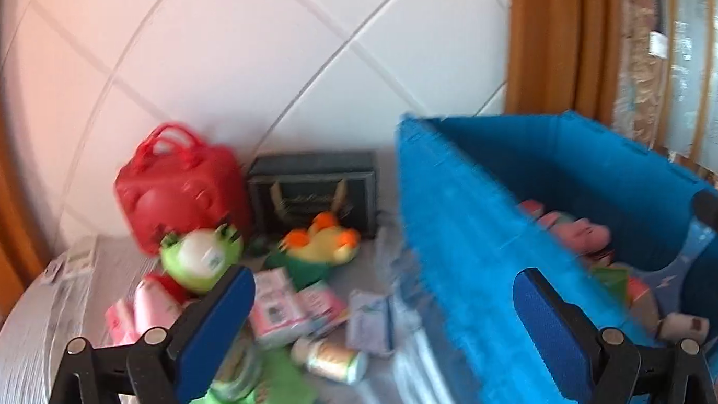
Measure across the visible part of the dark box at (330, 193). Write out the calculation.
Actual size ≈ 25.9 cm
Opposite edges: (250, 195), (378, 193)
Size in the image = √((378 − 250)² + (195 − 193)²) = 128 px
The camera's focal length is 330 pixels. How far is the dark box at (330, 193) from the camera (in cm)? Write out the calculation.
Distance = focal length × actual size / size in the image = 330 × 25.9 / 128 = 66.8 cm
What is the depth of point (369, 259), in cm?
61.9
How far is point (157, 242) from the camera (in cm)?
54.2
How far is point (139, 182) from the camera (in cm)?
48.9
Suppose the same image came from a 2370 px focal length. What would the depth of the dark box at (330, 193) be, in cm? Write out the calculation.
Distance = focal length × actual size / size in the image = 2370 × 25.9 / 128 = 479.6 cm
